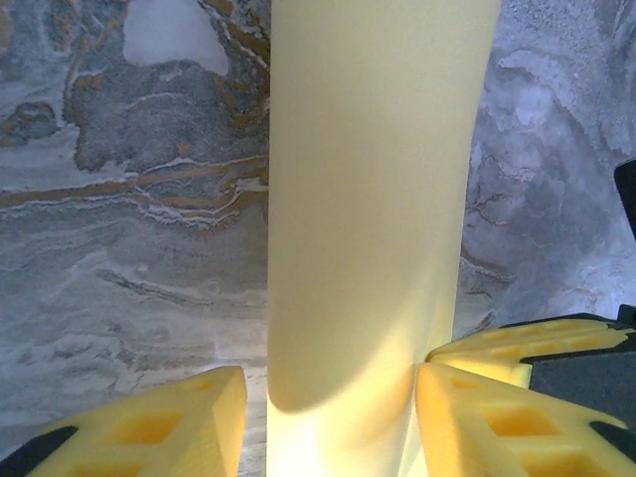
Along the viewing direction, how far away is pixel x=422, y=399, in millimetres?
85 mm
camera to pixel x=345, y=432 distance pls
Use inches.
3.6 in
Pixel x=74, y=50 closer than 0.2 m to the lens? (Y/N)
Y
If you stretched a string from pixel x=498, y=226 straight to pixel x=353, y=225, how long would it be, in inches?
3.9 in
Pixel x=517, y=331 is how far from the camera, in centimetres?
14.8 cm
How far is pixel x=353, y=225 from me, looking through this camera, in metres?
0.081 m
